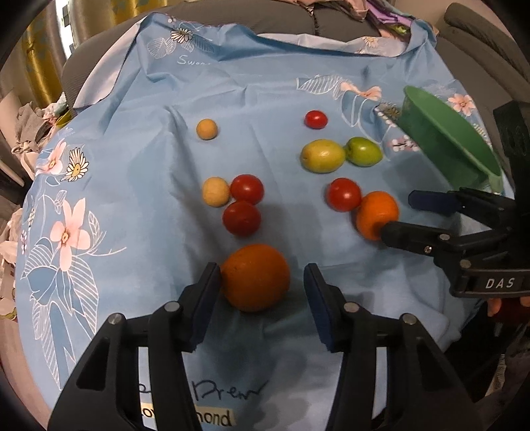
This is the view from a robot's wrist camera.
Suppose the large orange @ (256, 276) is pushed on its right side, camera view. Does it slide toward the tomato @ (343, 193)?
No.
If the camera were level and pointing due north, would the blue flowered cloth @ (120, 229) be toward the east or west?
West.
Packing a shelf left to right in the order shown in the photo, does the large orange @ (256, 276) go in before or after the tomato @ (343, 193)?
Before.
